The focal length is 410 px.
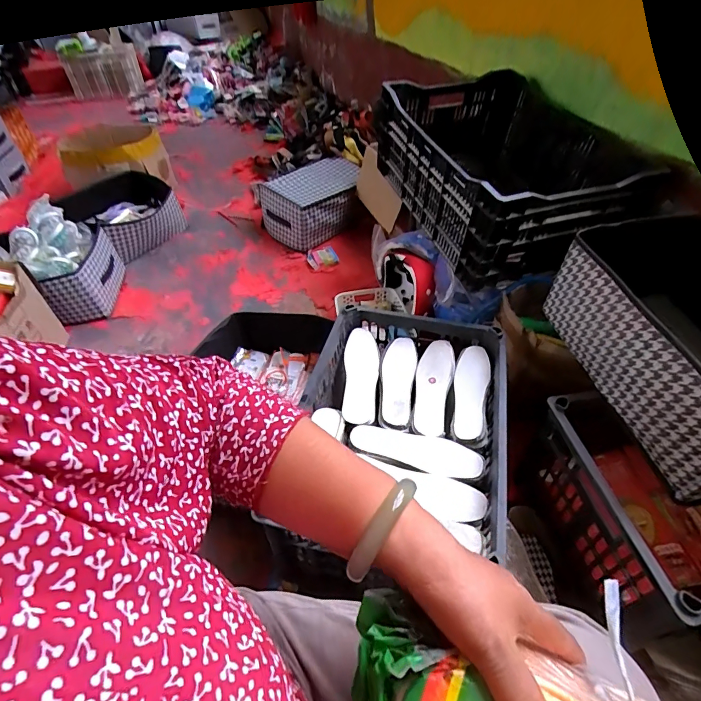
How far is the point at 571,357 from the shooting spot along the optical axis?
0.771 m

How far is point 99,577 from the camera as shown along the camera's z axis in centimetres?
17.2

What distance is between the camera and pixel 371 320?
0.891 metres

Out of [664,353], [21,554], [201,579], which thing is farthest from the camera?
[664,353]

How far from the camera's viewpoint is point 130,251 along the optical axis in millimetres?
1676

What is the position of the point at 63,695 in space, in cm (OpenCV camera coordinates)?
(-9.9, 11.9, 14.1)

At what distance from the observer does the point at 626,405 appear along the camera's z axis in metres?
0.638

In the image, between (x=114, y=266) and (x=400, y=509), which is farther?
(x=114, y=266)

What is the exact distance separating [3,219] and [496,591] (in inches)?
97.09

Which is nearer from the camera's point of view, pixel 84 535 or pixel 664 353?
pixel 84 535

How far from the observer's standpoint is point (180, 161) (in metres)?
2.494

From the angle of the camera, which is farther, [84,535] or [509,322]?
[509,322]

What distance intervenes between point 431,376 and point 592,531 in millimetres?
369

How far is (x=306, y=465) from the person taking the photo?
291mm

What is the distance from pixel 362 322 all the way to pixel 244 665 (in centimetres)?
72.8

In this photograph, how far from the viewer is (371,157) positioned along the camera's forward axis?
1.447 m

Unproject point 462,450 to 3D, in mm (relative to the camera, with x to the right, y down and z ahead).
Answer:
(192, 172, 701)

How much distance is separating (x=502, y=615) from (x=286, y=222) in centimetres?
142.0

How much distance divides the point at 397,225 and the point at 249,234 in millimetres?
695

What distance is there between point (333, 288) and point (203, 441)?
115.9cm

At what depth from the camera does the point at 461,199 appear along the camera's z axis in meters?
0.881

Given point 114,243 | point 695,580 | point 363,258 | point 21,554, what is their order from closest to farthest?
point 21,554
point 695,580
point 363,258
point 114,243

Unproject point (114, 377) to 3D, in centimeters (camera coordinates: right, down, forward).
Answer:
(-13.9, 1.6, 23.9)
